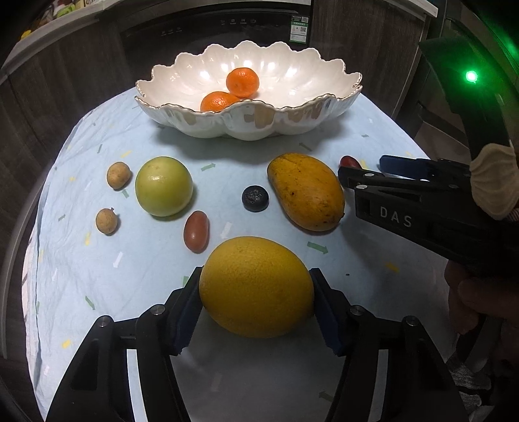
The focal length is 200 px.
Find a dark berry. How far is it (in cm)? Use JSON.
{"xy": [255, 198], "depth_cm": 15.1}
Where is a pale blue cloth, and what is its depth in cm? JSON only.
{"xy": [136, 269], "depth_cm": 12.8}
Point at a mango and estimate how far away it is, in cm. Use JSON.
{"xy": [307, 192], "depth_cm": 12.6}
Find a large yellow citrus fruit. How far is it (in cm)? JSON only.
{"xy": [256, 287], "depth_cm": 7.9}
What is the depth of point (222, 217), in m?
0.152
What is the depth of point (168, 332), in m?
0.063
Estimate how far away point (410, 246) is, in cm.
13.6
